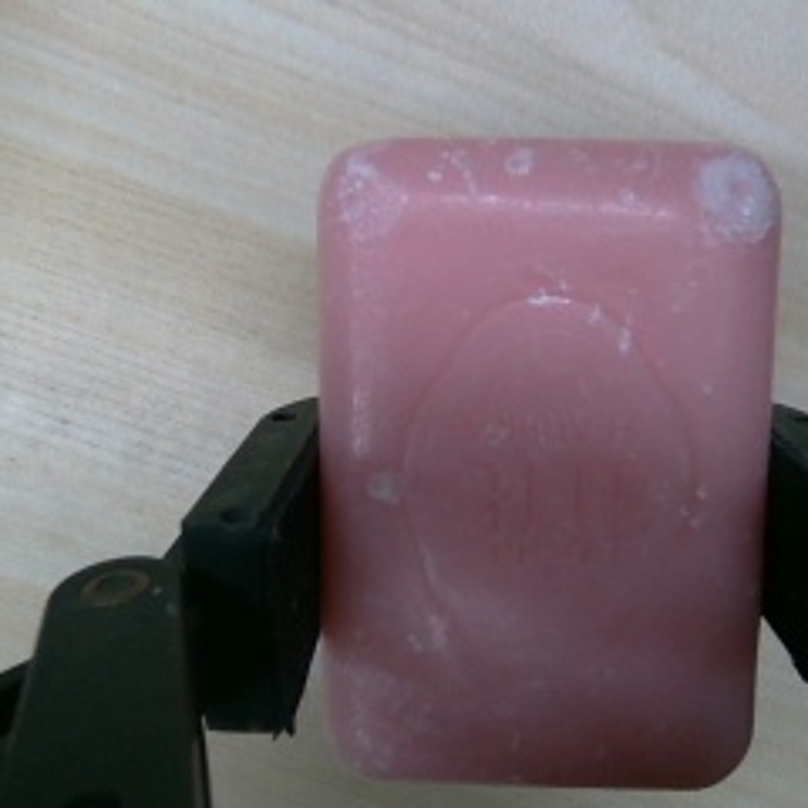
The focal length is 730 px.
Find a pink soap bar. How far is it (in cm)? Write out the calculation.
Pixel: (553, 267)
Opposite edges: (324, 464), (765, 464)
Apparent size = 765 - 324 = 441 px
Physical size ≈ 4.8 cm
Depth = focal length × physical size / apparent size = 730 × 4.8 / 441 = 7.9 cm
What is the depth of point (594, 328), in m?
0.076
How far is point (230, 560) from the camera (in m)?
0.068
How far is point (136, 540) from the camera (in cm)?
14.5
